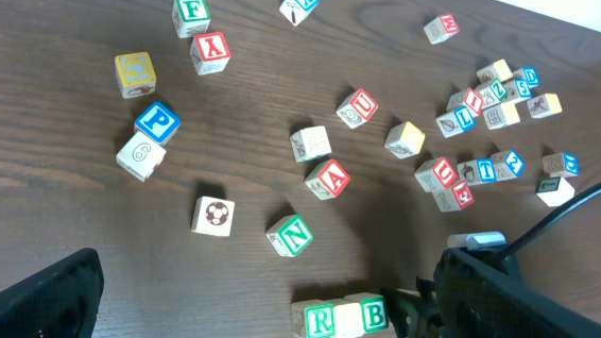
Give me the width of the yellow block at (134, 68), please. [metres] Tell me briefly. The yellow block at (134, 68): about 0.029 m.
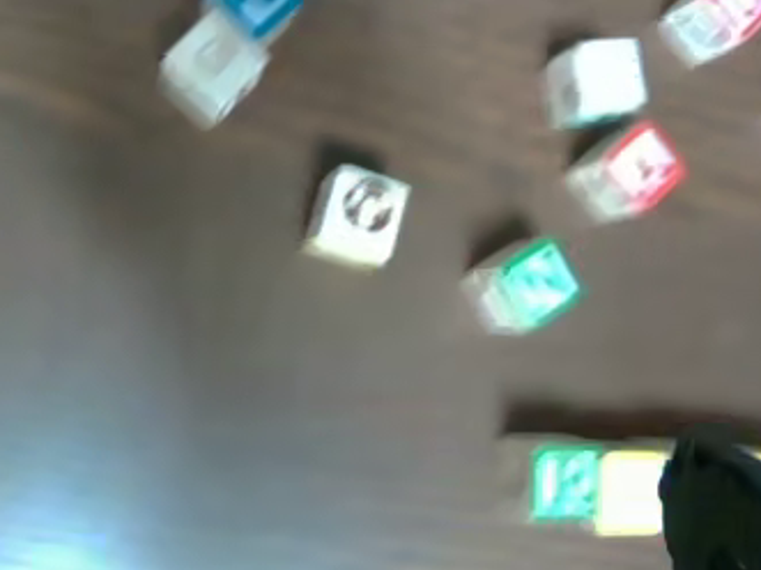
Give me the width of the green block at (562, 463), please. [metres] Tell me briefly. The green block at (562, 463): about 0.028 m.
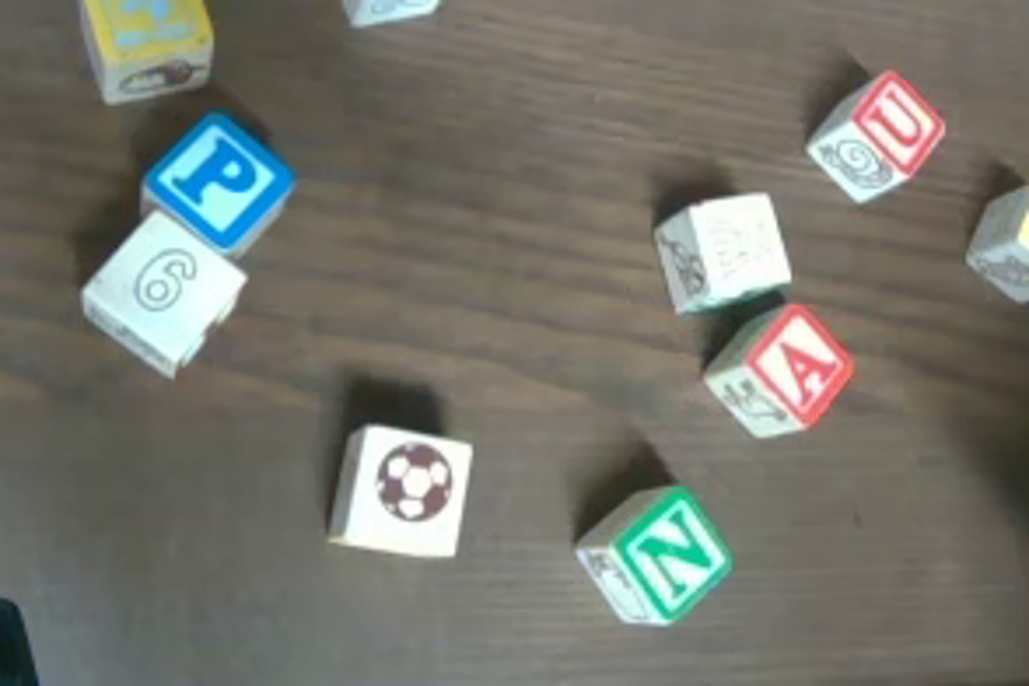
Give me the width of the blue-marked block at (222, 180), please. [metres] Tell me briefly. The blue-marked block at (222, 180): about 0.032 m.
